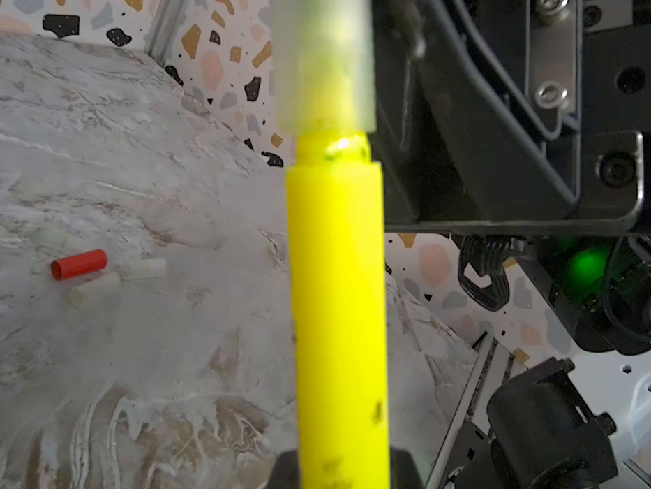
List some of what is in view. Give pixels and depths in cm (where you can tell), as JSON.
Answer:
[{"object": "yellow pen", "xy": [337, 318]}, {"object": "red cap", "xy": [79, 265], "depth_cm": 39.1}]

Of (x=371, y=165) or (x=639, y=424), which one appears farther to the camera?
(x=639, y=424)

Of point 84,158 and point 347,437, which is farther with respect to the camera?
point 84,158

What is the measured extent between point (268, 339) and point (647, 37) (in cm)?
39.3

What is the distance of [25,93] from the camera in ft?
1.790

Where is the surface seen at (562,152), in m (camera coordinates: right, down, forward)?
(0.054, -0.019, 0.103)

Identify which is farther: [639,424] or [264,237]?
[264,237]

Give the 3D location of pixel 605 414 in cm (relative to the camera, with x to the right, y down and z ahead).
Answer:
(19.9, 11.1, 32.8)

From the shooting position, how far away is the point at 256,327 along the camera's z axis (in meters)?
0.460

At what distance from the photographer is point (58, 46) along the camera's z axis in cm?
66.6

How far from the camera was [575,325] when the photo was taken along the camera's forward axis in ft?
0.716

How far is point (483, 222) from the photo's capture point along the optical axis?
11.5cm

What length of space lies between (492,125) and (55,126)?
21.85 inches

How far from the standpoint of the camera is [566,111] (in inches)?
4.09

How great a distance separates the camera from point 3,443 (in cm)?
28.7

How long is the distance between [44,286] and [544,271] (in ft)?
1.161

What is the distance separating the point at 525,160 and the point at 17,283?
1.253 ft

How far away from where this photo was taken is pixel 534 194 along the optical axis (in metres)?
0.102
